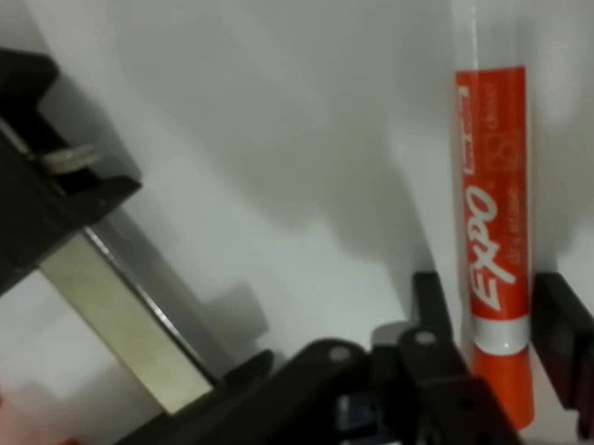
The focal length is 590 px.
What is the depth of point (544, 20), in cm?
14.4
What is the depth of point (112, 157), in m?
0.155
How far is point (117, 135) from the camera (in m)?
0.153
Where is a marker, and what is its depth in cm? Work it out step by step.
Location: (488, 11)
Edges: (464, 210), (529, 207)
Size in the image = √((529 - 464)² + (210 - 207)²) = 65 px
Actual size ≈ 1.6 cm
Depth = focal length × actual size / size in the image = 590 × 1.6 / 65 = 14.5 cm
